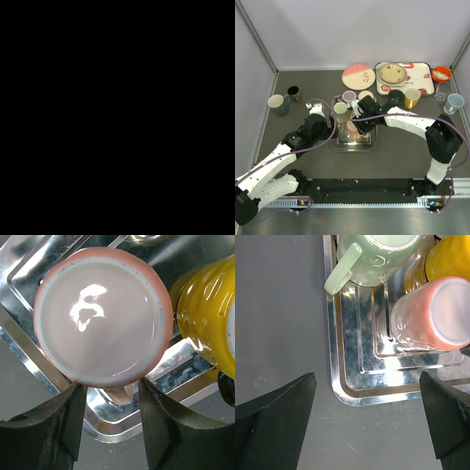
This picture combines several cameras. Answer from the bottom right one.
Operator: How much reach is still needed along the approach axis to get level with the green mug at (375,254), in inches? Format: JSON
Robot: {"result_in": 4.4}
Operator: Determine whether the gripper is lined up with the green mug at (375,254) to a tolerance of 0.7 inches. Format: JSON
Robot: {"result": false}
